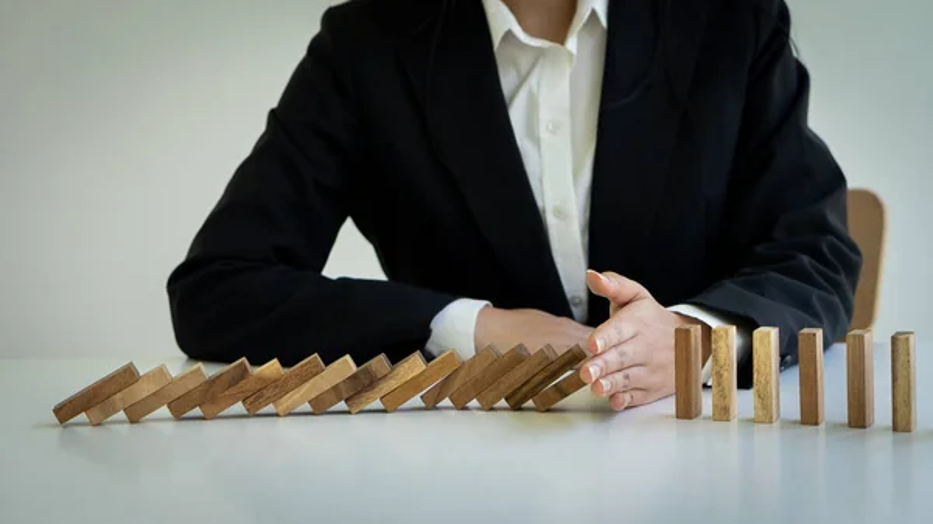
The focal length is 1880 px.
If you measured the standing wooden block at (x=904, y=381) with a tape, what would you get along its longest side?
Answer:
0.07 m
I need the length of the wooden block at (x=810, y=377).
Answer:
0.07 m
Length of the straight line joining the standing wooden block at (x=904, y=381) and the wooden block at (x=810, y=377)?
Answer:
0.07 m
